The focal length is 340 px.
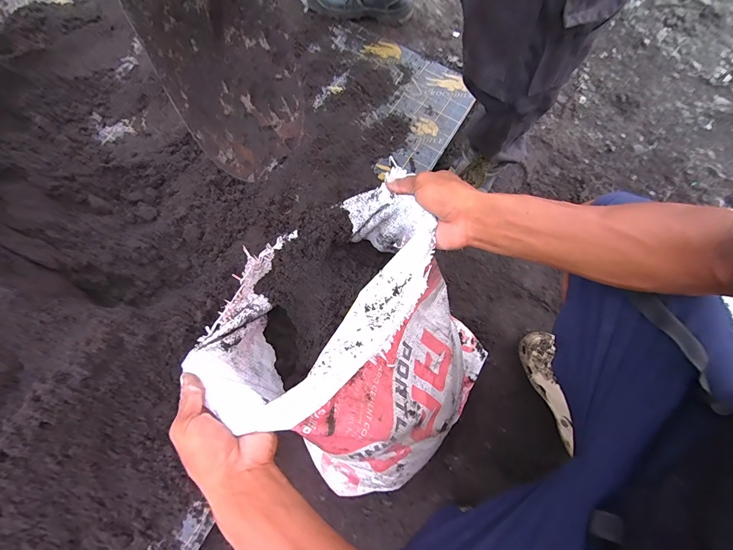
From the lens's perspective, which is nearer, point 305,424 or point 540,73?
point 305,424

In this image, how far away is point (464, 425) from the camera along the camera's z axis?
2.280ft

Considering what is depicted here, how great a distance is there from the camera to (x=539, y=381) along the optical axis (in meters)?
0.69

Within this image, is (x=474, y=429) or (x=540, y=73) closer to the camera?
(x=540, y=73)

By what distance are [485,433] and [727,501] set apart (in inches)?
19.90

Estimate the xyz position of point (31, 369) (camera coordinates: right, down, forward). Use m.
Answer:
(-0.515, 0.145, 0.526)

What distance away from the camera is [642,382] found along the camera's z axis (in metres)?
0.40

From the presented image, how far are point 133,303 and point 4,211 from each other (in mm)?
268

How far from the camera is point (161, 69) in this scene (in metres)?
0.38

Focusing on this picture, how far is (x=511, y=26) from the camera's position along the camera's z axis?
0.37 metres

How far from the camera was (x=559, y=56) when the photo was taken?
1.327 feet

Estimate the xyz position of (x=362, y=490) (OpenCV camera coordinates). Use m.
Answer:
(-0.007, 0.365, 0.580)

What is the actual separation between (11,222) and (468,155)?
866 mm

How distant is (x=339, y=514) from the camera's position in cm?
64.3

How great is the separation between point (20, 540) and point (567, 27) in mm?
969

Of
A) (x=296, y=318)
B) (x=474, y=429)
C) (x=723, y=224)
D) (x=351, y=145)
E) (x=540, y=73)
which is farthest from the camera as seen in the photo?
(x=351, y=145)

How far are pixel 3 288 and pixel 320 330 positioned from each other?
1.496 feet

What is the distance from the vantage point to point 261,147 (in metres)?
0.54

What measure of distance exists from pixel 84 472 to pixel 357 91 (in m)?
0.91

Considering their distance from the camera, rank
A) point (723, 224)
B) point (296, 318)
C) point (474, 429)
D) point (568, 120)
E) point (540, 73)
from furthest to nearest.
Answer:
point (568, 120), point (474, 429), point (296, 318), point (540, 73), point (723, 224)

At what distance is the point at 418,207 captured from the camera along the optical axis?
0.40m

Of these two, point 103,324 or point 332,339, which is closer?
point 332,339

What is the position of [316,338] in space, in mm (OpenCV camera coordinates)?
(-71, 90, 484)
